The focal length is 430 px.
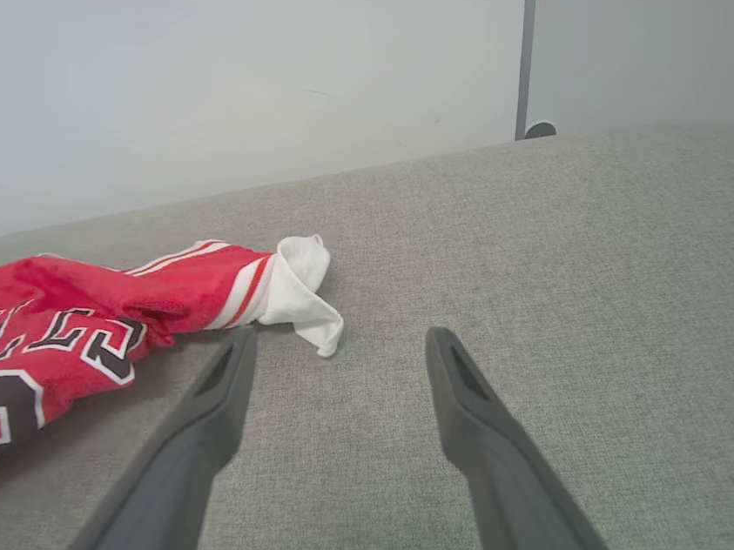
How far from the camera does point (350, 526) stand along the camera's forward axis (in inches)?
6.92

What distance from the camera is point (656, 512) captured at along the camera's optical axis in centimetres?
16.6

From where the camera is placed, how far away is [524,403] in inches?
7.94

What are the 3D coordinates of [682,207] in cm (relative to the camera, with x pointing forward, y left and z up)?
(28.9, -20.3, 4.4)

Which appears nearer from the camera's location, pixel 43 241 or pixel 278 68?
pixel 43 241

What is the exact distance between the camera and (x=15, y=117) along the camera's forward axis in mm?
518

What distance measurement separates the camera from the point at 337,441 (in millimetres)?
200

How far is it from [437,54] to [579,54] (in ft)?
0.642

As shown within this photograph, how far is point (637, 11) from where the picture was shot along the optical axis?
53.2 centimetres

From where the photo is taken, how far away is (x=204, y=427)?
7.9cm

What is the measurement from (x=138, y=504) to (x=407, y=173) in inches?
13.50

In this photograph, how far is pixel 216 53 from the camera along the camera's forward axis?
491 millimetres

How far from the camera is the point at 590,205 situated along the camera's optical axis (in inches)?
11.81

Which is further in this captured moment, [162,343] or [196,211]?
[196,211]

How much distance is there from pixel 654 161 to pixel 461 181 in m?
0.143

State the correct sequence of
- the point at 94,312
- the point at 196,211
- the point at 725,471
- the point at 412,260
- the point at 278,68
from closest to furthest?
the point at 725,471
the point at 94,312
the point at 412,260
the point at 196,211
the point at 278,68

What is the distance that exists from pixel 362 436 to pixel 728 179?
1.010 feet

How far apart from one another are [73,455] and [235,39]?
0.457 metres

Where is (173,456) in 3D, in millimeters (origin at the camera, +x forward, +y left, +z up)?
(72, 33, -31)

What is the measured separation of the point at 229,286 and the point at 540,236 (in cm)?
19.4

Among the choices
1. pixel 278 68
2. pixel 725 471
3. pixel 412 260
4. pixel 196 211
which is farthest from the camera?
pixel 278 68

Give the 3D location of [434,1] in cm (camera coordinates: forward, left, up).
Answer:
(47.1, -7.4, 30.1)

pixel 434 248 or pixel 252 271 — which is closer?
pixel 252 271
